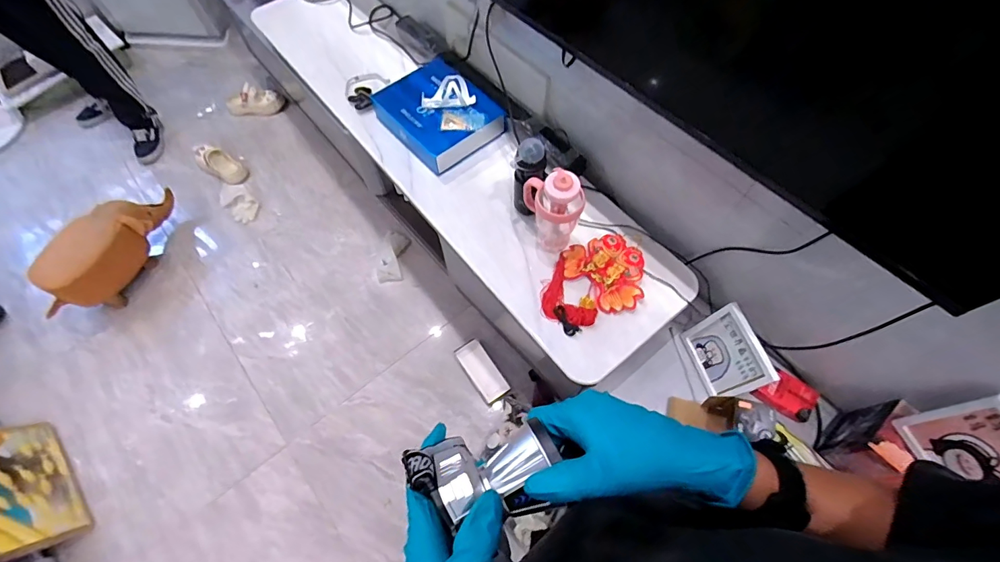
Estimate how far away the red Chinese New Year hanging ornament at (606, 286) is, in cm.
98.2
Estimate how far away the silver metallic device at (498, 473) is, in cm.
31.0
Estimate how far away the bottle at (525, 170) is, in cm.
99.0
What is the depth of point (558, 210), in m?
0.90
